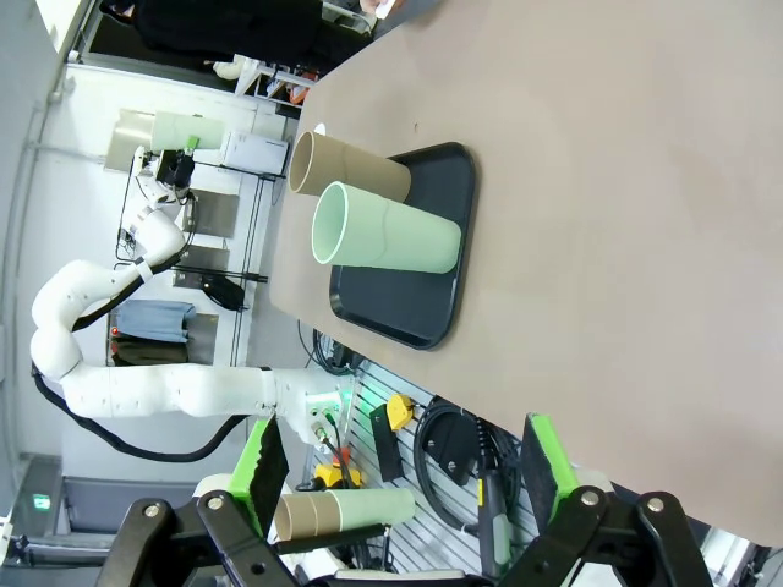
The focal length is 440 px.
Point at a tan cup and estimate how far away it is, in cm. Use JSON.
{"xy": [322, 159], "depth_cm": 53.1}
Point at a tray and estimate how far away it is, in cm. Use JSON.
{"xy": [409, 306], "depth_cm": 59.3}
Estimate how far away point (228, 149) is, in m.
3.758
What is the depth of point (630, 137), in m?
0.335
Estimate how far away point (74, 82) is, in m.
2.930
